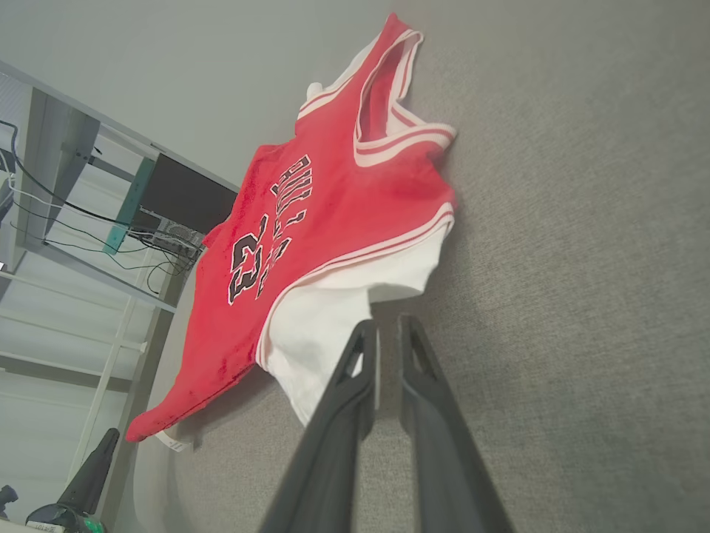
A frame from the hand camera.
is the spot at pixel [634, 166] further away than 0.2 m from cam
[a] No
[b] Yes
[a]
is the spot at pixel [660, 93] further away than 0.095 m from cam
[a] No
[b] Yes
[b]
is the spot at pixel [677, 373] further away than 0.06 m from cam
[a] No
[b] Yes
[b]
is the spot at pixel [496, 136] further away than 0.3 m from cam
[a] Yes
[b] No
[b]
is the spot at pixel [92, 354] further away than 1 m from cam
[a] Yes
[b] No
[a]
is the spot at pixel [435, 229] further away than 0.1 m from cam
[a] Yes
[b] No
[a]
